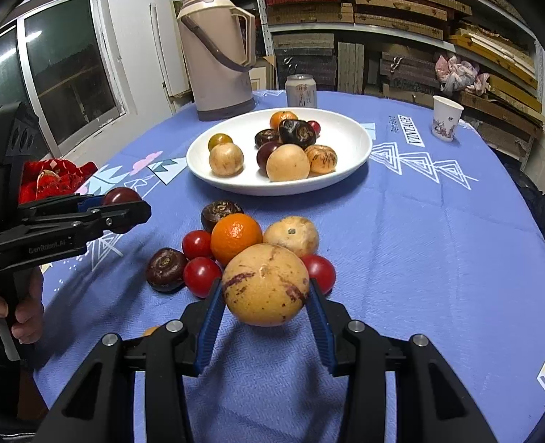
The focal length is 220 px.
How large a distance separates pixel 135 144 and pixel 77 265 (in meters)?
0.372

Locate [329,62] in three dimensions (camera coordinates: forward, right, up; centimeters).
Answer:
(107.3, 35.7, 96.9)

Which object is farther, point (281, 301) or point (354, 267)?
point (354, 267)

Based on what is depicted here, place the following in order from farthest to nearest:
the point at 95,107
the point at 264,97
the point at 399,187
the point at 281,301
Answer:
the point at 95,107
the point at 264,97
the point at 399,187
the point at 281,301

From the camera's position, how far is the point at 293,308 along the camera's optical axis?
0.099 m

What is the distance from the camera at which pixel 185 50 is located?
1.262ft

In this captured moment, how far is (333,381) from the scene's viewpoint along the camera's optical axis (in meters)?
0.112

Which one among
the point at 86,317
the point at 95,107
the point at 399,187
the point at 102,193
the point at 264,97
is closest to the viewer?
the point at 86,317

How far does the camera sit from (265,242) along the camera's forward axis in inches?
6.83

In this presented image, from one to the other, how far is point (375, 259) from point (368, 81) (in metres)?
1.537

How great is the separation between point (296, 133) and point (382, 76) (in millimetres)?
1241

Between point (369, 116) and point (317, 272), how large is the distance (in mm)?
422

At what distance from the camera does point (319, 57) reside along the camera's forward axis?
1070 mm

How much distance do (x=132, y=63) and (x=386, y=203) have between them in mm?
1594

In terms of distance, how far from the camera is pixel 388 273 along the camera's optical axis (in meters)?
0.164

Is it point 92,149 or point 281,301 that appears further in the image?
point 92,149

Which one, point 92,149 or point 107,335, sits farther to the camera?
point 92,149

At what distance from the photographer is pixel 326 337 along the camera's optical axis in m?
0.072

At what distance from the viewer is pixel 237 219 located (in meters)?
0.169

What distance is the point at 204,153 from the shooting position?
313mm

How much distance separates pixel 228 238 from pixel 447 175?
320 mm

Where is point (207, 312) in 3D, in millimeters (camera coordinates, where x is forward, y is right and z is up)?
(84, -27, -37)

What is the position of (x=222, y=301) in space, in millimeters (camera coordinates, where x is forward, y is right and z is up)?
(105, -25, -40)
